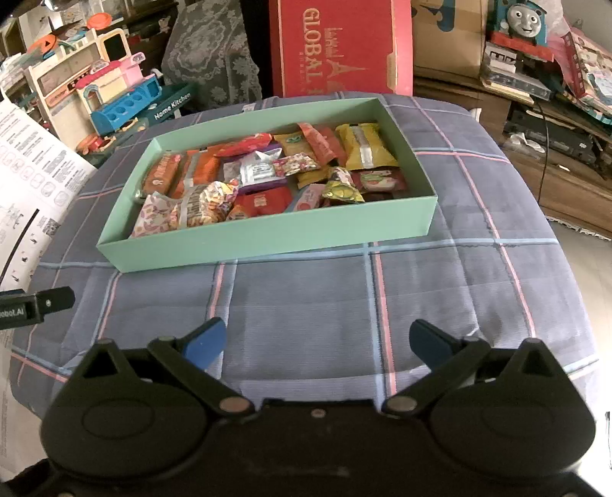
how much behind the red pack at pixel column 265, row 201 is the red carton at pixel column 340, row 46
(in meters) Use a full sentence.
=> The depth of the red carton at pixel column 340, row 46 minus the depth of the red pack at pixel column 265, row 201 comes out to 0.217 m.
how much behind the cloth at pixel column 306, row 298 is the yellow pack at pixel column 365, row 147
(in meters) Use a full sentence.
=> The depth of the yellow pack at pixel column 365, row 147 minus the depth of the cloth at pixel column 306, row 298 comes out to 0.093 m.
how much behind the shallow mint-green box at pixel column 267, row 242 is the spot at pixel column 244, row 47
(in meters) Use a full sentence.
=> The depth of the spot at pixel column 244, row 47 minus the depth of the shallow mint-green box at pixel column 267, row 242 comes out to 0.490 m.
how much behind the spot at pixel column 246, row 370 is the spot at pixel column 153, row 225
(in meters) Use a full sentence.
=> The depth of the spot at pixel column 153, row 225 minus the depth of the spot at pixel column 246, row 370 comes out to 0.076 m.
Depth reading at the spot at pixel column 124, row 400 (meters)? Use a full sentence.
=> The picture puts the spot at pixel column 124, row 400 at a depth of 0.047 m.
